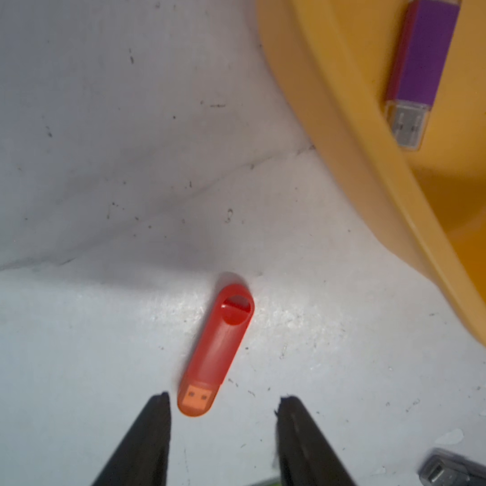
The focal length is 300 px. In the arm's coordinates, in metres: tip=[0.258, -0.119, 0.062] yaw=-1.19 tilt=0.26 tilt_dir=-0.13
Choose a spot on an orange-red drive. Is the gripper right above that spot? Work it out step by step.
Orange-red drive: pixel (217, 345)
Going straight down, the gripper lands at: (218, 342)
Offset right in the image ~ -0.001 m
Offset up in the image ~ -0.002 m
Image right, in the arm's axes = (cos(yaw), sin(yaw)) = (cos(-1.19), sin(-1.19)) = (0.372, -0.928)
Image up, in the arm's axes = (-sin(yaw), cos(yaw)) = (0.928, 0.372)
Move = offset right * image right + offset up * image up = -0.001 * (0.372, -0.928) + (-0.002) * (0.928, 0.372) = (-0.002, 0.000) m
Goal = tip + move = (0.258, -0.119) + (-0.002, 0.000) = (0.256, -0.119) m
Length of the move = sqrt((-0.002)**2 + 0.000**2) = 0.002 m
Lined up (within 0.02 m)? 0.002 < 0.02, so yes
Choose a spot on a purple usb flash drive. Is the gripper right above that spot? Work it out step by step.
Purple usb flash drive: pixel (421, 55)
Going straight down, the gripper lands at: (218, 342)
Offset right in the image ~ 0.071 m
Offset up in the image ~ 0.105 m
Image right, in the arm's axes = (cos(yaw), sin(yaw)) = (cos(-1.19), sin(-1.19)) = (0.372, -0.928)
Image up, in the arm's axes = (-sin(yaw), cos(yaw)) = (0.928, 0.372)
Move = offset right * image right + offset up * image up = 0.071 * (0.372, -0.928) + 0.105 * (0.928, 0.372) = (0.124, -0.027) m
Goal = tip + move = (0.258, -0.119) + (0.124, -0.027) = (0.382, -0.146) m
Length of the move = sqrt(0.124**2 + (-0.027)**2) = 0.127 m
Lined up (within 0.02 m)? 0.127 >= 0.02, so no
